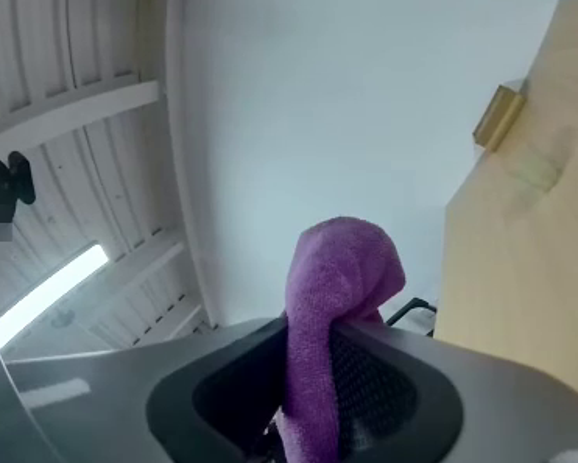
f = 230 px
<question>How far is it from the spot at pixel <337, 201> over to the spot at pixel <120, 307>? (in centimetres) Roughly is fine.</question>
<answer>The Euclidean distance from the spot at pixel <337, 201> to the spot at pixel <120, 307> measures 284 centimetres.</answer>
<question>I need the depth offset of the spot at pixel <120, 307> relative to the spot at pixel <393, 382>, please. (in centimetres) Roughly is fine.</question>
<answer>Relative to the camera, the spot at pixel <120, 307> is deeper than the spot at pixel <393, 382> by 247 centimetres.</answer>
<question>Check which of the spot at pixel <337, 201> and the spot at pixel <355, 5> is farther from the camera.</question>
<answer>Of the spot at pixel <337, 201> and the spot at pixel <355, 5>, the one with the larger depth is the spot at pixel <337, 201>.</answer>
<question>Camera distance of the spot at pixel <215, 95>? (in centimetres) Roughly is fine.</question>
<answer>The spot at pixel <215, 95> is at a depth of 127 centimetres.</answer>
